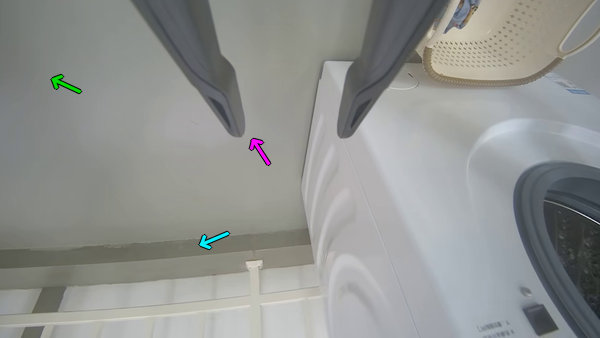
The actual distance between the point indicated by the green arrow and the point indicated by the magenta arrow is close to 42 centimetres.
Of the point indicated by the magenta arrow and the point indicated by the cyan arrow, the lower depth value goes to the point indicated by the magenta arrow.
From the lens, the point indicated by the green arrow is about 42 centimetres away.
